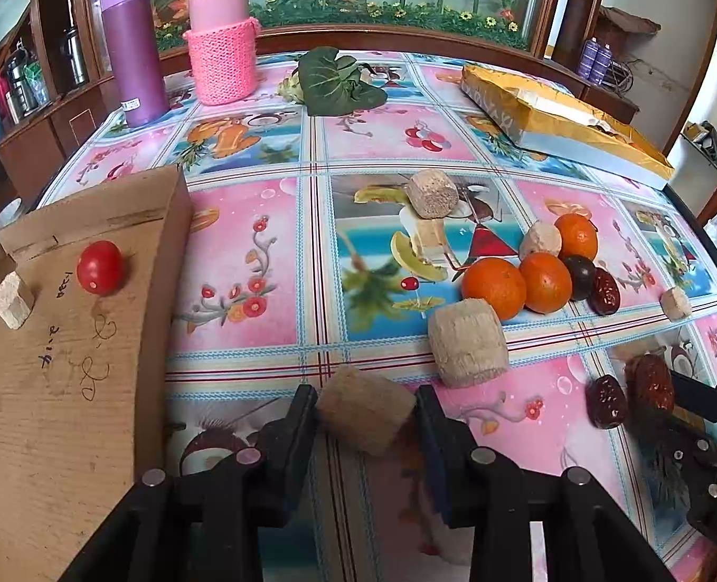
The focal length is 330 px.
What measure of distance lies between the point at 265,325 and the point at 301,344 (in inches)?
0.80

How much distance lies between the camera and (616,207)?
9.37 inches

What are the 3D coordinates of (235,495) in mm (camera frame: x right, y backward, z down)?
(-29, -60, 47)

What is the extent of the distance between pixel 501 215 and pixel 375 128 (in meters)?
0.142

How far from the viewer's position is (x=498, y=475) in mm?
65

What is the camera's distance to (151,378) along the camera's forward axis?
106 mm

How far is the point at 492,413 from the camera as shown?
12.5 cm

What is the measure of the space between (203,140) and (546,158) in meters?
0.340

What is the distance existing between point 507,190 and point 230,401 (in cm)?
23.2

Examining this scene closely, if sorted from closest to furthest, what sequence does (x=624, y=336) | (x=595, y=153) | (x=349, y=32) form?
(x=624, y=336) < (x=595, y=153) < (x=349, y=32)

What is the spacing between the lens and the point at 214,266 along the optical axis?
167 mm

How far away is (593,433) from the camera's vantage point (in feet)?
0.382

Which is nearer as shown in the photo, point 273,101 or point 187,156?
point 187,156

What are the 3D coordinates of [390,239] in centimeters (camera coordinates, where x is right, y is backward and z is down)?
(1.8, -18.3, -2.9)

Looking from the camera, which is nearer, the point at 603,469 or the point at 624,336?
the point at 603,469

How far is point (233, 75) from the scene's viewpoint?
290mm

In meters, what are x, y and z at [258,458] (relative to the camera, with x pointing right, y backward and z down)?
(-0.027, -0.075, 0.044)

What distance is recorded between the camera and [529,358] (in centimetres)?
14.2

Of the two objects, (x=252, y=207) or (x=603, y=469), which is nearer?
(x=603, y=469)

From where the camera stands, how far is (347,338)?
145 millimetres

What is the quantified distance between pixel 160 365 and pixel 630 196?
17.35 inches

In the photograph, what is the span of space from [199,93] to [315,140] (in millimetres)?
200

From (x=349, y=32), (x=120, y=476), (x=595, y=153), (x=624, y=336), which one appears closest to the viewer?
(x=120, y=476)
